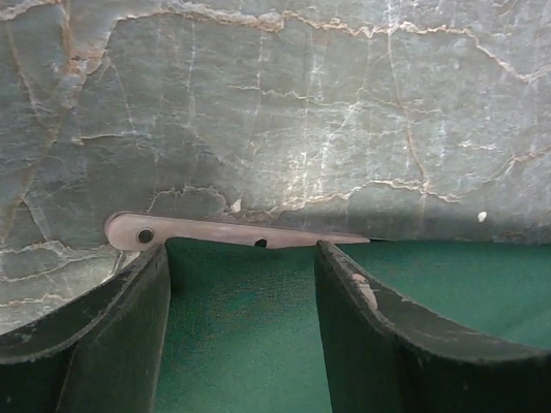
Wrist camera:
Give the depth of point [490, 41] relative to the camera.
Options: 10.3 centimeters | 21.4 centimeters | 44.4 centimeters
21.4 centimeters
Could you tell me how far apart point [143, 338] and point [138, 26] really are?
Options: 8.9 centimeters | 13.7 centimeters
8.9 centimeters
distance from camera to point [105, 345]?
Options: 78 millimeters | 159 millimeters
78 millimeters
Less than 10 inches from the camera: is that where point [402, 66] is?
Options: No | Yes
Yes
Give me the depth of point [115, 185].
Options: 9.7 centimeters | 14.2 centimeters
14.2 centimeters
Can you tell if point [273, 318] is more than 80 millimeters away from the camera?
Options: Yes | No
Yes
